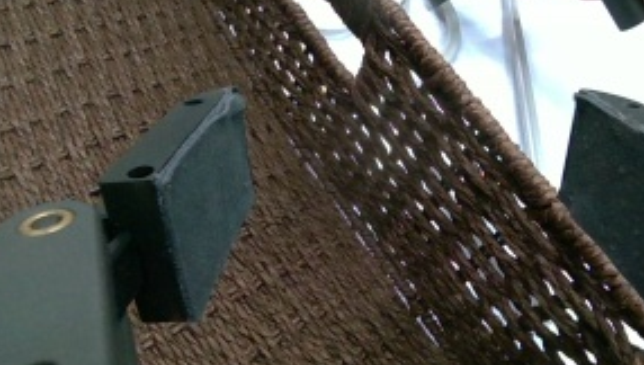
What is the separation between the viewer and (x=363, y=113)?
0.705 feet

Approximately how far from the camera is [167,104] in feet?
0.908

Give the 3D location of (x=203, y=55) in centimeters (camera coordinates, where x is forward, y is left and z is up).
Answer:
(30.0, 7.0, 7.6)

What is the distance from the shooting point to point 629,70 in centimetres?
38.2

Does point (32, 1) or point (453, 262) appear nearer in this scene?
point (453, 262)

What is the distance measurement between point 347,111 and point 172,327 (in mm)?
122

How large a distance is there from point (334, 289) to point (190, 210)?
0.525 feet

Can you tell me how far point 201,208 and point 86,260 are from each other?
2.7 centimetres

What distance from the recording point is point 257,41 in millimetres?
281

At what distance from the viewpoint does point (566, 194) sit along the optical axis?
11.6 centimetres

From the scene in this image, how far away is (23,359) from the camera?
0.057 metres

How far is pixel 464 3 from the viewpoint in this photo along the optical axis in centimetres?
38.2

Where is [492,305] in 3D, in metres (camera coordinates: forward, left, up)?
(0.188, -0.067, -0.049)

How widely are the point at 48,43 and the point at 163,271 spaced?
0.813 ft

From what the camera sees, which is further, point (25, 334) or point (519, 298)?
point (519, 298)

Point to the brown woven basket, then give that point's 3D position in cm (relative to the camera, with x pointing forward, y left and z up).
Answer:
(444, 176), at (18.2, -4.7, 0.2)

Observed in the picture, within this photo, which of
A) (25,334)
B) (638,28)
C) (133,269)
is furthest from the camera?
(638,28)

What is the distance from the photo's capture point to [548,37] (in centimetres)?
38.2
